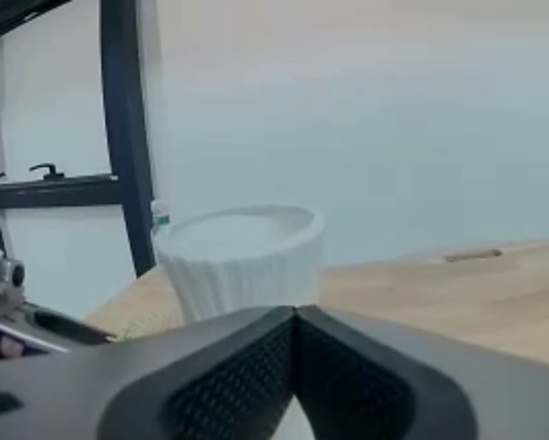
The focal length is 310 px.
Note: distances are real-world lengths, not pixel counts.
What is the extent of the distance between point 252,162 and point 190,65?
0.393 meters

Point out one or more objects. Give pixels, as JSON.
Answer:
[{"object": "vase", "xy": [240, 250]}]

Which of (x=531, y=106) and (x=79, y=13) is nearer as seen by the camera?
(x=531, y=106)

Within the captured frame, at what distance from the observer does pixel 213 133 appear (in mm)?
997

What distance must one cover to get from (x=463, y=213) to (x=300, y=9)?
0.855m

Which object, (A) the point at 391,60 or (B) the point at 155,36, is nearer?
(A) the point at 391,60

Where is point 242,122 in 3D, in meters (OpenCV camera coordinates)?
(-0.107, -0.311, 0.969)

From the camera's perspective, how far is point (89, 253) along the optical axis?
1176mm

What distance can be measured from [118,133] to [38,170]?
544mm

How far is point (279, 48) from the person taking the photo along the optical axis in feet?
2.882

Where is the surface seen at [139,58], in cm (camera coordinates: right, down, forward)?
(-48.8, -54.6, 95.5)

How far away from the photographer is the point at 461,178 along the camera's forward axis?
0.893 m

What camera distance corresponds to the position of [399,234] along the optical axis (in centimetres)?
98.2

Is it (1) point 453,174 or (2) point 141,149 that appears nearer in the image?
(1) point 453,174

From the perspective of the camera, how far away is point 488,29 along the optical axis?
73.6cm

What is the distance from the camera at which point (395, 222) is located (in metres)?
0.972

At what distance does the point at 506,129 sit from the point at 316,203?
67.5 centimetres

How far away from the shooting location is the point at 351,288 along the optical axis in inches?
21.77
